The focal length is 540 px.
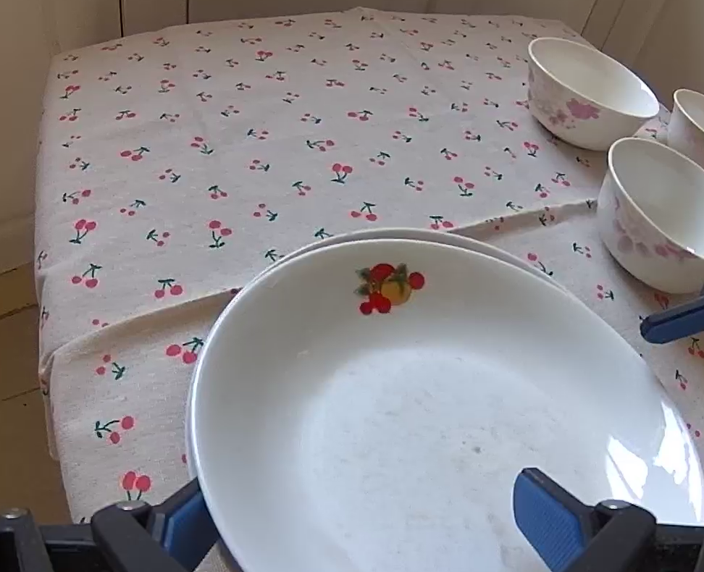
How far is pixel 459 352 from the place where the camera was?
0.597 feet

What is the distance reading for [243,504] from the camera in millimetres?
122

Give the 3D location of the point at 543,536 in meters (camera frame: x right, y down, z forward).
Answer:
(0.047, 0.061, 0.116)

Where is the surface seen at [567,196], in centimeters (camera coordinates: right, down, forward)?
(14.5, -6.3, 34.3)

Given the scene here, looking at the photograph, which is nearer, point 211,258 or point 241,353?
point 241,353

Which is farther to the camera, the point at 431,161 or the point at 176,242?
the point at 431,161

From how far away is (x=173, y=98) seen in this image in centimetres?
34.7

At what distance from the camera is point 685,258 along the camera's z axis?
9.95 inches

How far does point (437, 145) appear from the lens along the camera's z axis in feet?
1.16

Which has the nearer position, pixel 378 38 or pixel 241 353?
pixel 241 353

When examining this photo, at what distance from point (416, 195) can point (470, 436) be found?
186 millimetres

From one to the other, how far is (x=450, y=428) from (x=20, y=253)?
842mm

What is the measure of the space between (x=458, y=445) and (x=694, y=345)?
0.689 feet

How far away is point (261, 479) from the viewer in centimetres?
13.2

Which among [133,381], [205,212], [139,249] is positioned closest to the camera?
[133,381]

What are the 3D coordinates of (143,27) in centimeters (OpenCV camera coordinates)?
(-27.3, -34.3, 61.3)

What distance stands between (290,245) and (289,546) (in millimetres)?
180

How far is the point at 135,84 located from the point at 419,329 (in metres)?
0.30

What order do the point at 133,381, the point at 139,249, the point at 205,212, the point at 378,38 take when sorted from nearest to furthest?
the point at 133,381 → the point at 139,249 → the point at 205,212 → the point at 378,38

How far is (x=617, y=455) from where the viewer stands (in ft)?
0.53

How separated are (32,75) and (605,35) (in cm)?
98.6

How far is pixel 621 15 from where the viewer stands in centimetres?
85.3

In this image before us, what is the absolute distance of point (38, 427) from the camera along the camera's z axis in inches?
28.75
